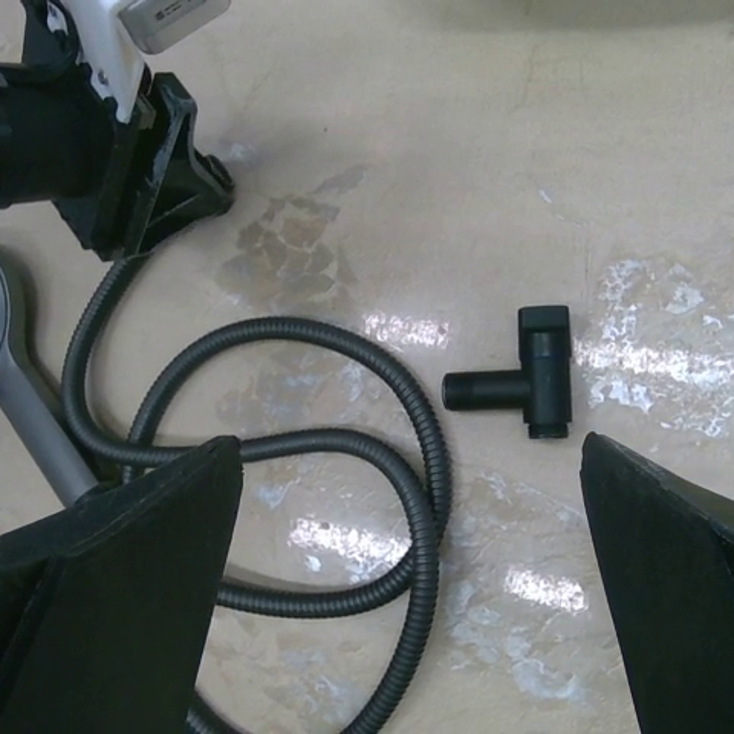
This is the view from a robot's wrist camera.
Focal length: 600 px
What is the fingertip distance to the ribbed hose at x=413, y=574? In centimeters, please.

17.5

